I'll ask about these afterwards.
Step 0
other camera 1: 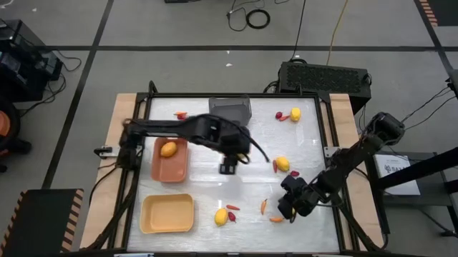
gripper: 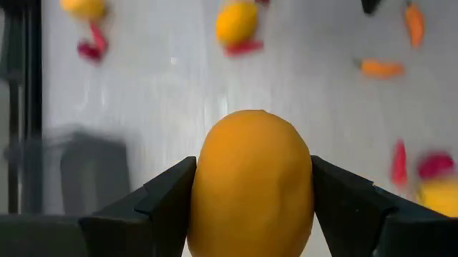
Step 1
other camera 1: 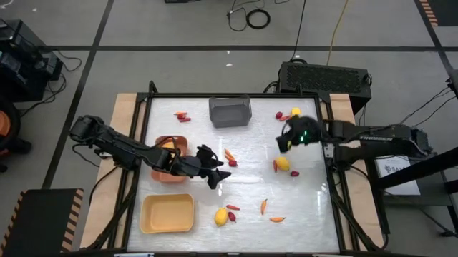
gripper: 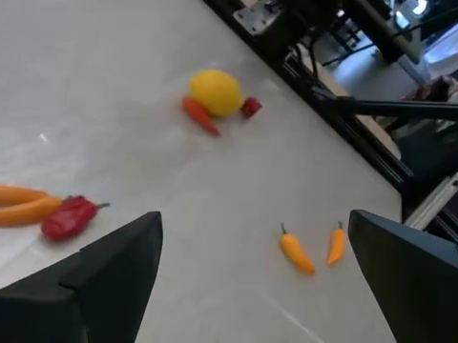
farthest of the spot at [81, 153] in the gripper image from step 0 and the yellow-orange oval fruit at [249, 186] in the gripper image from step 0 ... the spot at [81, 153] in the gripper image from step 0
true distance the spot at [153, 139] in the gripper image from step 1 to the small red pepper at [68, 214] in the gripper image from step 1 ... 125 mm
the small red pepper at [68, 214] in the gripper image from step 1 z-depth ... 212 mm
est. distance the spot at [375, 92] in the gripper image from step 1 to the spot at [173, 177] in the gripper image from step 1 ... 3238 mm
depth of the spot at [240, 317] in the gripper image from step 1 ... 269 mm
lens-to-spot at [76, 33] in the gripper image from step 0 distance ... 405 mm
